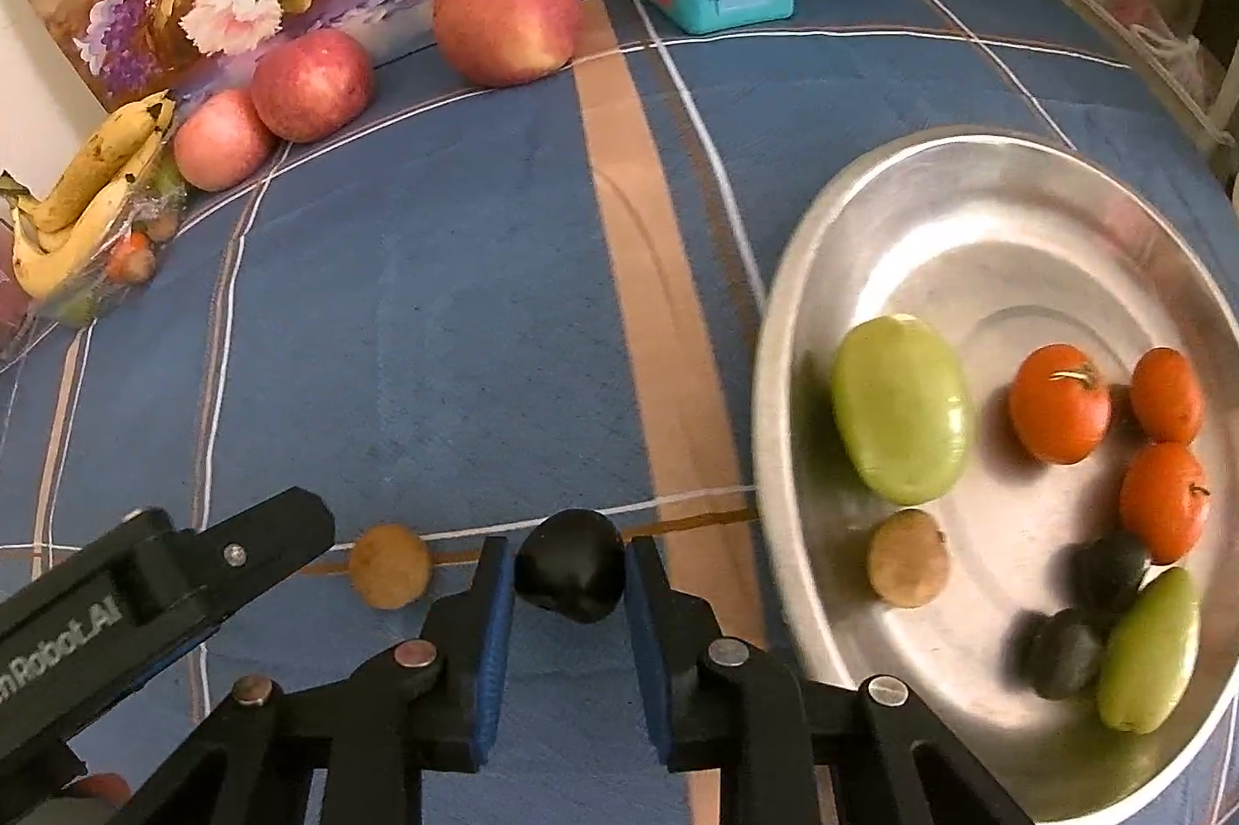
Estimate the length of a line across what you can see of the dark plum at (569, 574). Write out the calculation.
Actual size: about 2.6 cm
Endpoints: (554, 612), (595, 511)
Apparent size = sqrt((595 - 554)^2 + (612 - 511)^2) = 109 px
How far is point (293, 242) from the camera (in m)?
0.236
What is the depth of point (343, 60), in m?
0.237
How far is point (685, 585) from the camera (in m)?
0.141
